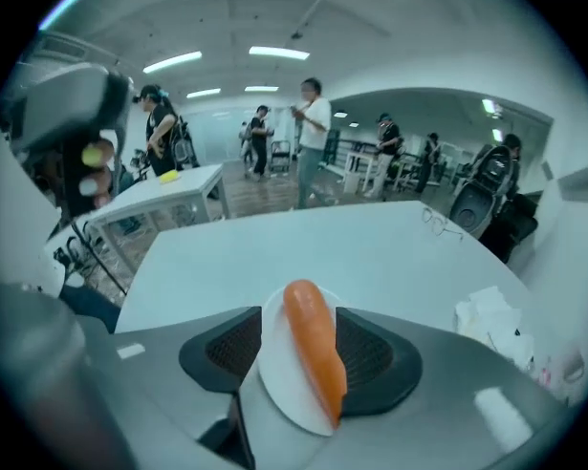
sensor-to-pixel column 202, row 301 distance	19.0 centimeters
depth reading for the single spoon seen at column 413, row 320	single spoon not visible
